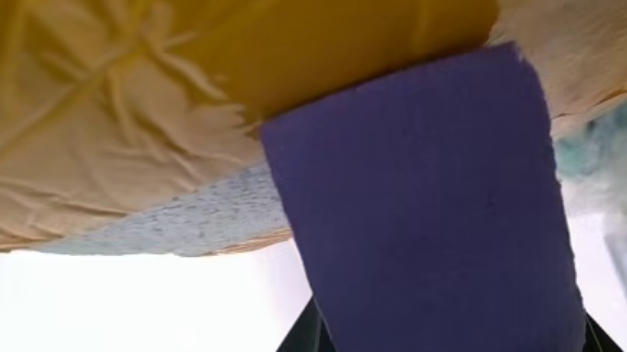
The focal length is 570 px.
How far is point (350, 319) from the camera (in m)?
0.06
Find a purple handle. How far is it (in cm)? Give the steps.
Pixel: (423, 285)
Opposite edges: (320, 311), (565, 228)
Apparent size = √((565 − 320)² + (311 − 228)²) = 259 px
Actual size ≈ 2.7 cm
Distance = focal length × actual size ÷ apparent size = 570 × 2.7 ÷ 259 = 5.9 cm
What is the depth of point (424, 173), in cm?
5.6
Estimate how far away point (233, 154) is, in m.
0.07
